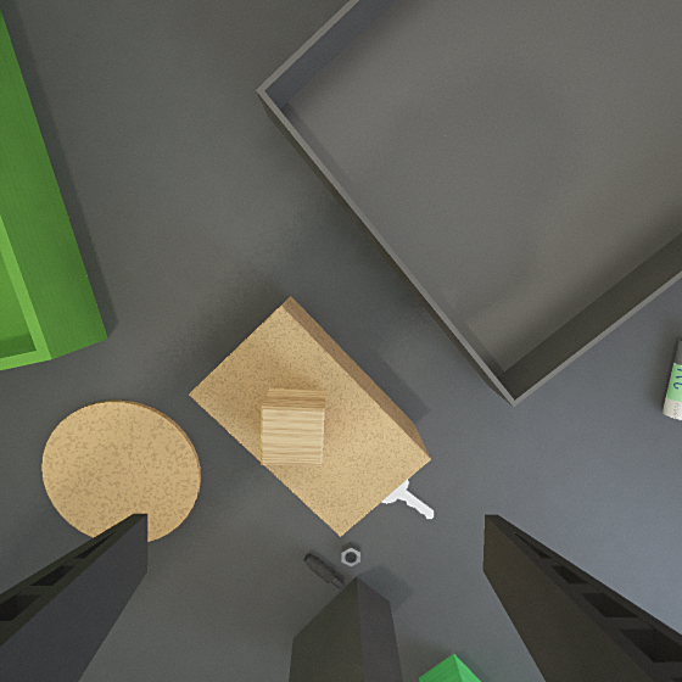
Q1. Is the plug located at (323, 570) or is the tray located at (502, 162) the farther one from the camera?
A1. The plug is farther.

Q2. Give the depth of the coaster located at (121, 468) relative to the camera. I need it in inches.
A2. The coaster located at (121, 468) sits about 11.1 in away.

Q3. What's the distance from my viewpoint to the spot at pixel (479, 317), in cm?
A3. Roughly 26.9 cm from the viewpoint.

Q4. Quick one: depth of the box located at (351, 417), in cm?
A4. The camera is 22.6 cm from the box located at (351, 417).

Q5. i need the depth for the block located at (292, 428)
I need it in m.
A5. Roughly 0.196 m.

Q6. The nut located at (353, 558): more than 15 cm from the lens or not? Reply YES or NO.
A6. YES

